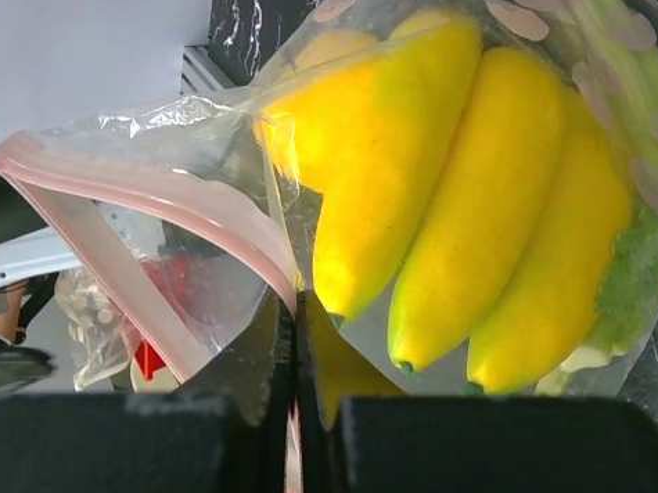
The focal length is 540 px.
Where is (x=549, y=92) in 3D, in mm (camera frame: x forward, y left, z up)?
(197, -79, 56)

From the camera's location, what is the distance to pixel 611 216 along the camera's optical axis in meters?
0.21

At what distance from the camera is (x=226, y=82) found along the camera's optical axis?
0.68m

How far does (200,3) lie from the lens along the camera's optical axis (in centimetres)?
71.3

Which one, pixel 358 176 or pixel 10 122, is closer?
pixel 358 176

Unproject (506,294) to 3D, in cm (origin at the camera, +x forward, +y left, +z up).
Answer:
(19.7, -6.3, -1.7)

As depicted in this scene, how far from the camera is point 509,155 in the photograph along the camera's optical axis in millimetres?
189

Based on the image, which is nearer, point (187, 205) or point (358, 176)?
point (187, 205)

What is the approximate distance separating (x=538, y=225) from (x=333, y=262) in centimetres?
7.9

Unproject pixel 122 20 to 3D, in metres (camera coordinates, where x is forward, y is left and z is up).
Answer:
(0.680, 0.270, 0.296)

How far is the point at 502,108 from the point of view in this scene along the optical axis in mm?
192

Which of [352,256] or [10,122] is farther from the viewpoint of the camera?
[10,122]

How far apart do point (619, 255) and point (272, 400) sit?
184 millimetres

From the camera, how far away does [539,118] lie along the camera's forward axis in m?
0.19

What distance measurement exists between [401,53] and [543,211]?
76 millimetres

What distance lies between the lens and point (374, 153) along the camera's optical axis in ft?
0.58

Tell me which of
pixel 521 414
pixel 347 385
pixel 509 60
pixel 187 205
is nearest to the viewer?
pixel 521 414

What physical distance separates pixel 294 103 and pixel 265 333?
10.5 centimetres

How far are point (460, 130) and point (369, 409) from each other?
0.17 m

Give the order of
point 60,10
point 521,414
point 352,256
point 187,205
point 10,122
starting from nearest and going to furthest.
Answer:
point 521,414 → point 187,205 → point 352,256 → point 60,10 → point 10,122

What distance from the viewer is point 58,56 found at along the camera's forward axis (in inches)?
26.21

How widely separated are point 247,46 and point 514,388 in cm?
52.6

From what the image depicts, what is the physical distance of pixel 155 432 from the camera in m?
0.03
